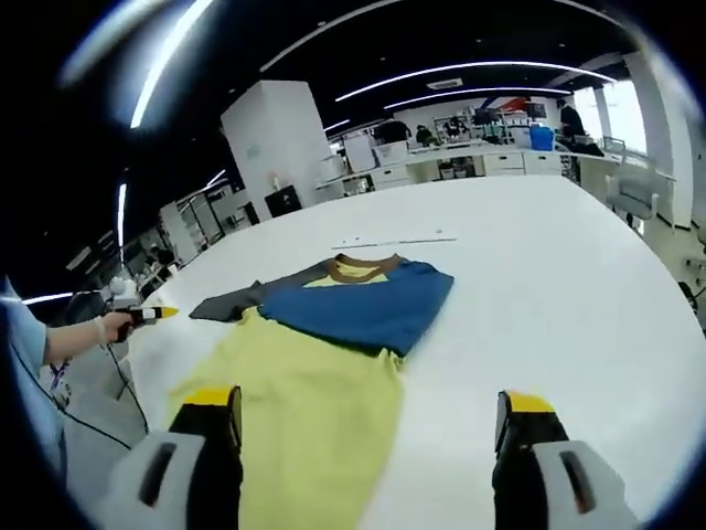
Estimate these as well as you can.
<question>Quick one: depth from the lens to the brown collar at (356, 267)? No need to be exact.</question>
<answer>about 420 millimeters</answer>
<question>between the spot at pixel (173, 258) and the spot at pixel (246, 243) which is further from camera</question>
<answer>the spot at pixel (173, 258)</answer>
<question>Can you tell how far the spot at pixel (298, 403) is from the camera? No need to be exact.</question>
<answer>about 207 millimeters</answer>
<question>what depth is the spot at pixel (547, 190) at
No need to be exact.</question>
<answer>about 519 millimeters</answer>
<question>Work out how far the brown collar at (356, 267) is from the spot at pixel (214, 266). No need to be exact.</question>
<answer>about 825 millimeters</answer>
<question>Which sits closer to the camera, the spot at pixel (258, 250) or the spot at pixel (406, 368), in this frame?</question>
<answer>the spot at pixel (406, 368)</answer>
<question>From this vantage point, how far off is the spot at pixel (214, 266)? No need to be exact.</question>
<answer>about 898 millimeters</answer>
